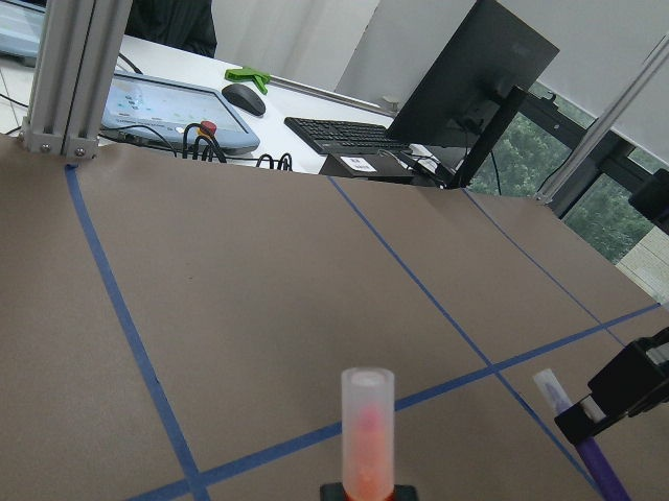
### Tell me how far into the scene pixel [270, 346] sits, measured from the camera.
The depth is 44.8 centimetres.

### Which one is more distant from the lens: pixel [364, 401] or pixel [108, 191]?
The more distant is pixel [108, 191].

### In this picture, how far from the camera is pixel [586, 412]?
34.2 centimetres, roughly.

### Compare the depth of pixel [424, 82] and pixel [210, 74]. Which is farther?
Looks like pixel [210, 74].

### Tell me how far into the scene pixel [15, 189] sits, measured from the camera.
Somewhere near 44.6 centimetres.

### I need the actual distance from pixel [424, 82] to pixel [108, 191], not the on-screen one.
Around 67.3 centimetres.

